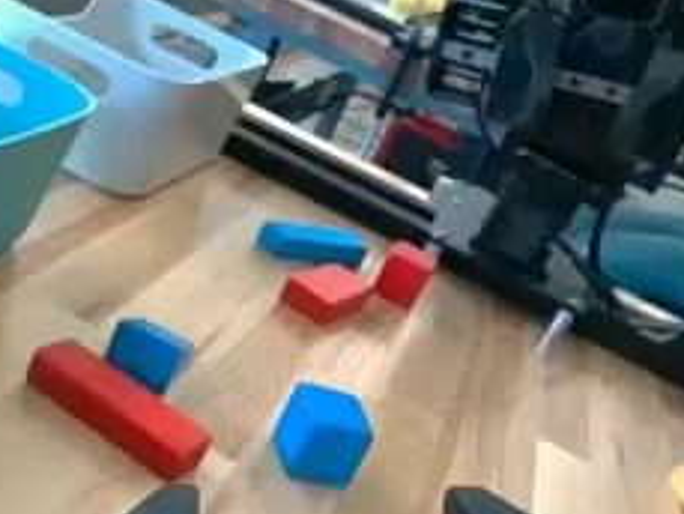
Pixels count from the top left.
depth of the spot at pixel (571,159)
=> 705 millimetres.
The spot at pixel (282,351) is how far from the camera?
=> 498 millimetres.
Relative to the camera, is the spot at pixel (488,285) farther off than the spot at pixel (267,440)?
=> Yes.
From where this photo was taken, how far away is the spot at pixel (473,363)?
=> 597 millimetres.
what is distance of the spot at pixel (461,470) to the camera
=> 469 millimetres.
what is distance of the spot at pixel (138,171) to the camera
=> 586 millimetres.
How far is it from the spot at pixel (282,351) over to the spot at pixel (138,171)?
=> 162 millimetres.
